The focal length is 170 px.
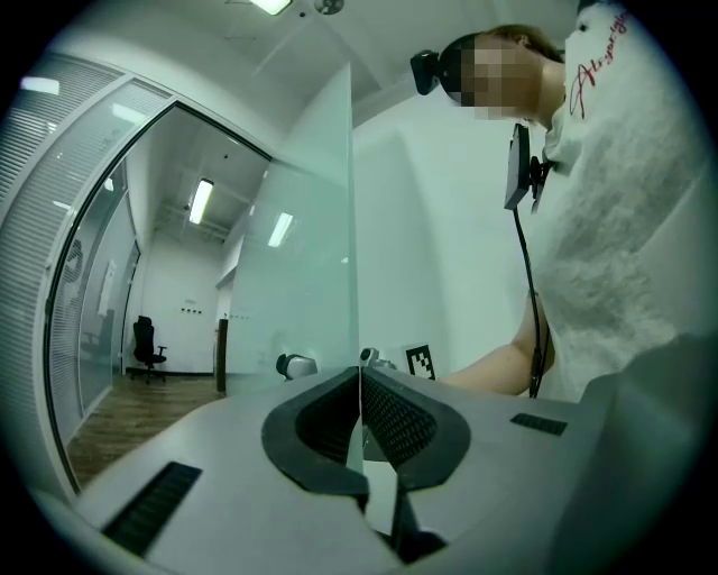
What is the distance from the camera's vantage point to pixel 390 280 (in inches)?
23.74

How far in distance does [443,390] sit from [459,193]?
669mm

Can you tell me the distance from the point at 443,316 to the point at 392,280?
21.7 centimetres

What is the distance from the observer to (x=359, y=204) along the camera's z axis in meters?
0.79

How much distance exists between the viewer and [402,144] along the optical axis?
728mm

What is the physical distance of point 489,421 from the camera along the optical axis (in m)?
0.04

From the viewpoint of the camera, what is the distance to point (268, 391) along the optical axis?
7.1cm

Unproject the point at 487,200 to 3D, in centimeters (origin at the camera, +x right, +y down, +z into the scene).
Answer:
(43.1, -28.7, 45.1)

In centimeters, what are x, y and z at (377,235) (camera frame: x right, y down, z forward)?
(7.8, -21.0, 68.2)

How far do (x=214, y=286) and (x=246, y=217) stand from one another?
1.86 m

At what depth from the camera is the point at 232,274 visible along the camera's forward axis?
2690 mm

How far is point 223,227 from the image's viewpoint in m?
3.08

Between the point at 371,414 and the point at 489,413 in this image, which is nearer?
the point at 489,413

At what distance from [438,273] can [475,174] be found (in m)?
0.41

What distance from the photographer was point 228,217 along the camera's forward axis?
287.9cm

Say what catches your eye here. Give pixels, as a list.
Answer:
- door [303, 258]

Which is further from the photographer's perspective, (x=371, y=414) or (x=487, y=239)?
(x=487, y=239)

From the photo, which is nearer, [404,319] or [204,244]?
[404,319]
